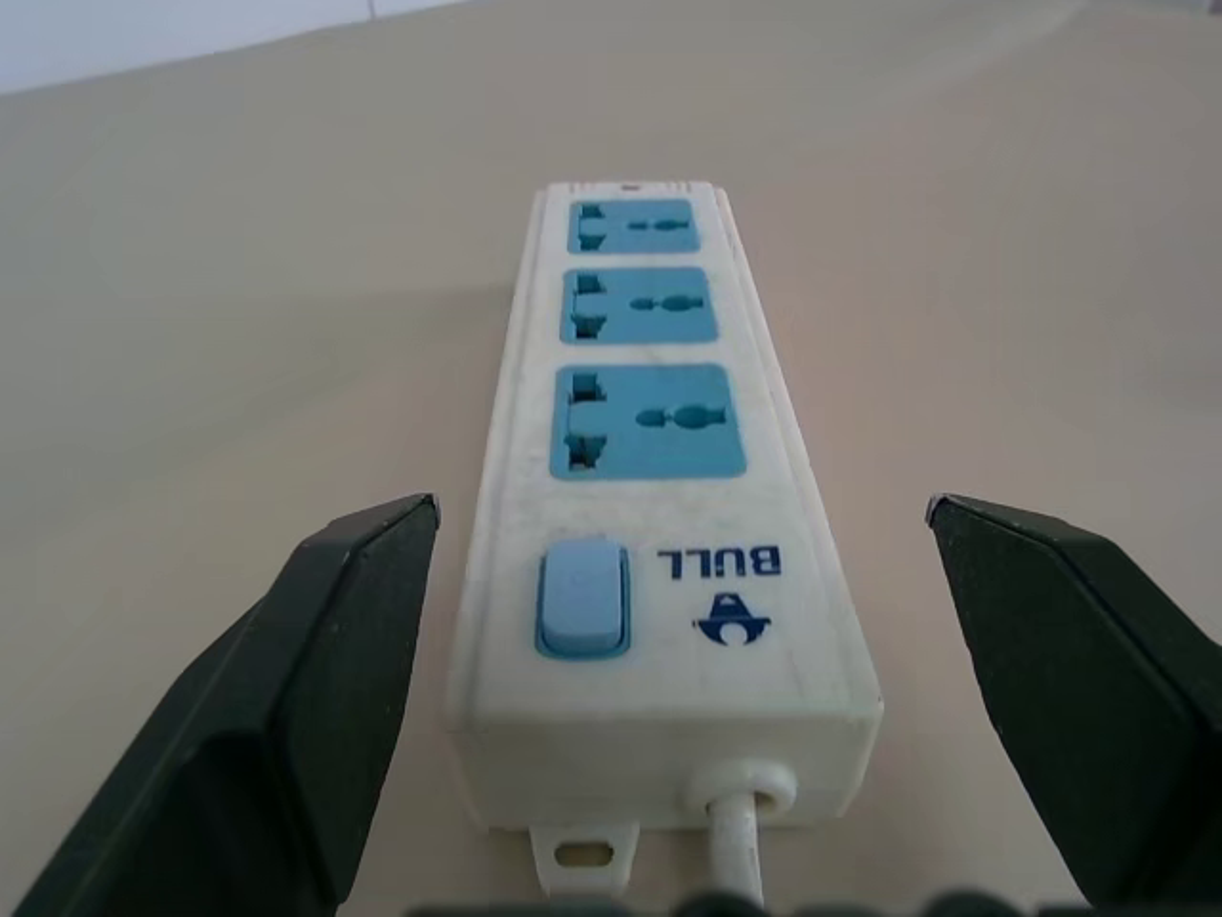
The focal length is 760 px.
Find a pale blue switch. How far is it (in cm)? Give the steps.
Position in the image: (583, 574)
Edge pixels: (539, 597), (627, 597)
Apparent size = 627 - 539 = 88 px
Real size ≈ 1.2 cm
Depth = focal length × real size / apparent size = 760 × 1.2 / 88 = 10.4 cm
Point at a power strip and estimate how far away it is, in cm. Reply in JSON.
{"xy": [659, 667], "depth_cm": 9.7}
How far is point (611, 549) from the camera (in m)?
0.11
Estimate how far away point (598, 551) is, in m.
0.11
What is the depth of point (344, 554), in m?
0.08
